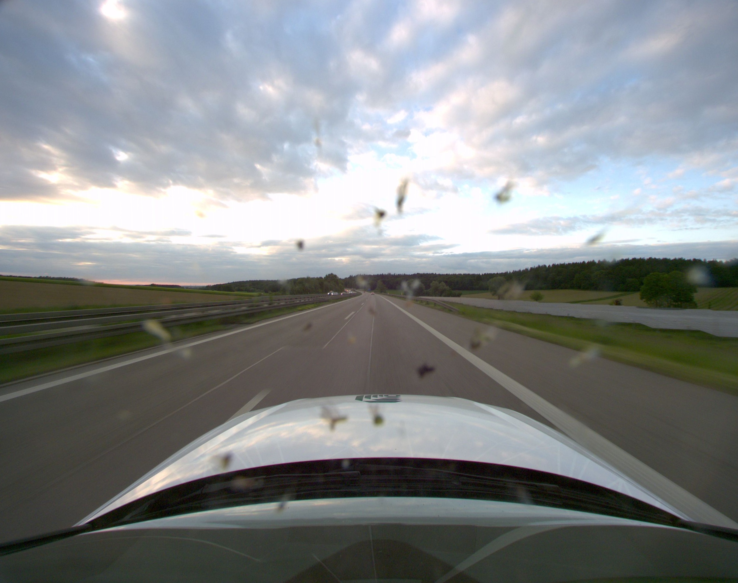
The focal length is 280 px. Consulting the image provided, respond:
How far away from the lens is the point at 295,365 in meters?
5.67

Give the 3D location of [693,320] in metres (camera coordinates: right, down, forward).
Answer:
(51.84, 4.91, 44.88)

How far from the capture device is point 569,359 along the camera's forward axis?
232 inches

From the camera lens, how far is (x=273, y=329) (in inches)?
448

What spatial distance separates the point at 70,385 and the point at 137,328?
177 inches

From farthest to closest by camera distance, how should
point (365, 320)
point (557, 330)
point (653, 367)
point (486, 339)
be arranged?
point (365, 320) > point (557, 330) > point (486, 339) > point (653, 367)

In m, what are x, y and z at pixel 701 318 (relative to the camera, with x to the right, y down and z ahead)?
(64.06, 5.46, 53.98)

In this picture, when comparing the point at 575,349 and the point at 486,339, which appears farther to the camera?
the point at 486,339

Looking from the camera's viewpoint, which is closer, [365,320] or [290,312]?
[365,320]

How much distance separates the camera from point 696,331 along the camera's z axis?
4822 cm

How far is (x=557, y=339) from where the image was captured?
320 inches

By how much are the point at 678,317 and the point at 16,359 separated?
3249 inches

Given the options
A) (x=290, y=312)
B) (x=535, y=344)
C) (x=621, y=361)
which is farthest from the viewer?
(x=290, y=312)

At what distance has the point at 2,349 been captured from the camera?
551 centimetres

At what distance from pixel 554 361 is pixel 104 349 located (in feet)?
36.2

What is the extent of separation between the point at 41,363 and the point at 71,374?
1.48 m

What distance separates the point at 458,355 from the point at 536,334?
425cm

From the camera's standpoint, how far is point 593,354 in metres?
6.29

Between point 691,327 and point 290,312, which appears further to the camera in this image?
point 691,327

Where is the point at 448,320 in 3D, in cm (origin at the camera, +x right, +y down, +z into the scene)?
(373, 154, 1390)

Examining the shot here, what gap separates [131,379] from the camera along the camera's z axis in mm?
4935

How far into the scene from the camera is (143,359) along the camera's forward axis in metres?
6.39

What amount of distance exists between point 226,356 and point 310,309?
18.6 metres
